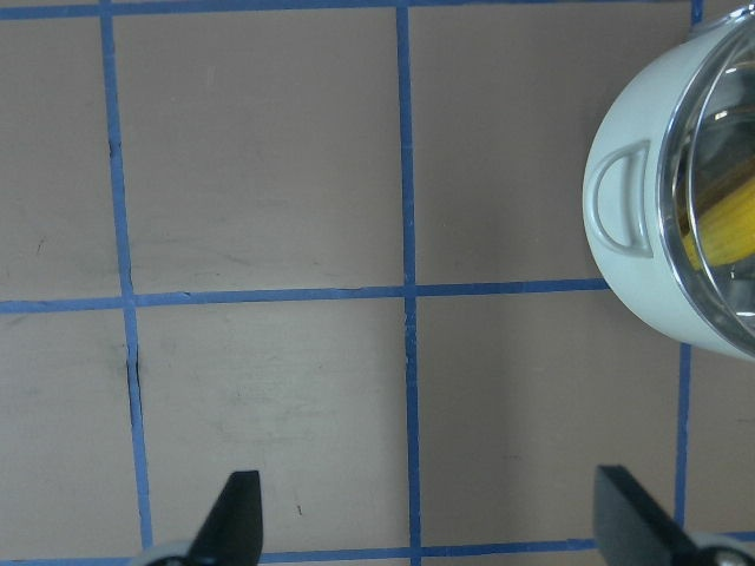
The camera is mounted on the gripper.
For the jaws to reach the corn, they need to travel 23.2 centimeters to the right, 7.7 centimeters up and 23.2 centimeters forward.
Relative to the gripper, the lid seen at 706,209 is on the right.
Only counting the approach direction, the lid seen at 706,209 is forward of the fingertip plane by 25.2 centimeters.
Aiming the end effector at the lid seen at 706,209 requires, in the camera image, a move up.
